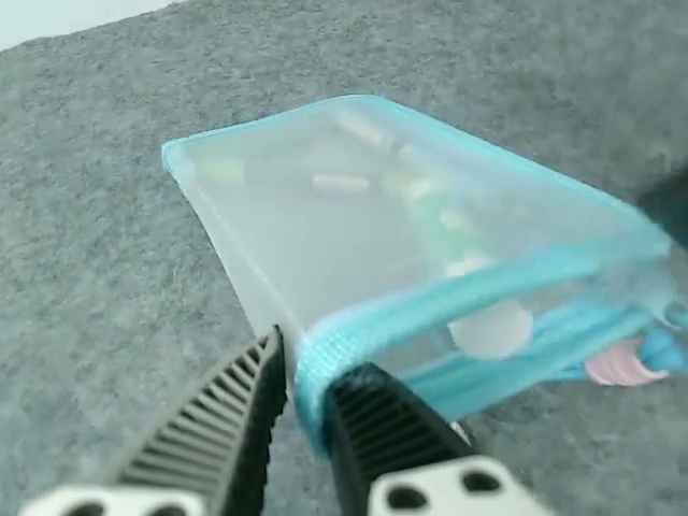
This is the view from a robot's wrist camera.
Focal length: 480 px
farther of the blue zip tape near 430,305 and the surface at 63,348: The surface at 63,348
farther of the surface at 119,492 and the surface at 115,101: The surface at 115,101
farther of the surface at 158,247 and the surface at 67,24: The surface at 67,24
farther of the surface at 359,112 and the surface at 487,492: The surface at 359,112
distance from the surface at 115,101 to the blue zip tape near 430,305: 26.7 cm
3D dist the surface at 487,492 to the surface at 63,348: 20.4 cm
3D dist the surface at 67,24 to the surface at 119,492: 36.4 cm
the surface at 359,112–the surface at 158,247 distance: 12.4 cm
